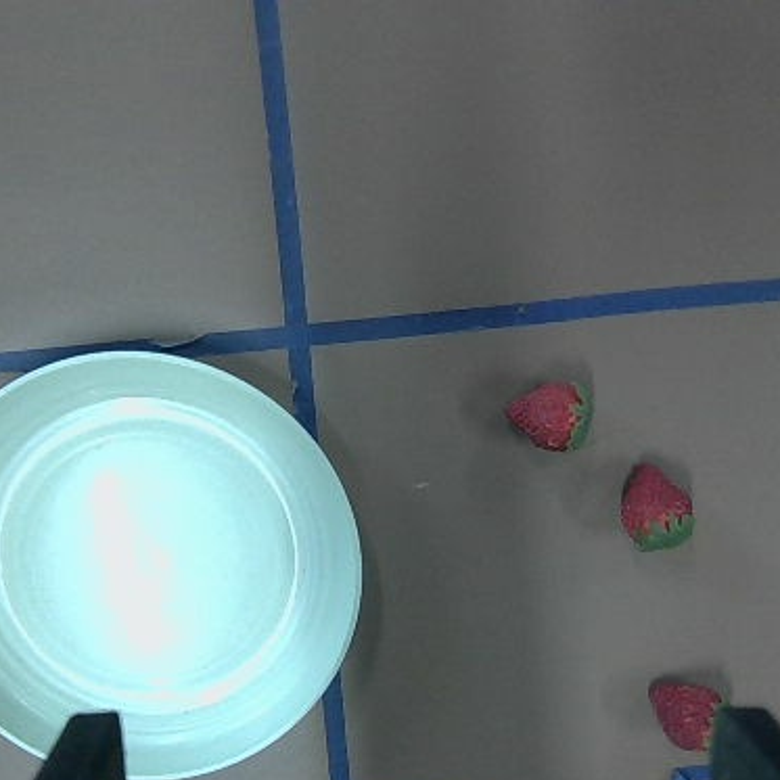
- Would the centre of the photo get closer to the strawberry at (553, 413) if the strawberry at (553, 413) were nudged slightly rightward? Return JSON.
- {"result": "no"}
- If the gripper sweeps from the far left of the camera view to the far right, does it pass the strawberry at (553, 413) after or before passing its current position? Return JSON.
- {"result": "after"}
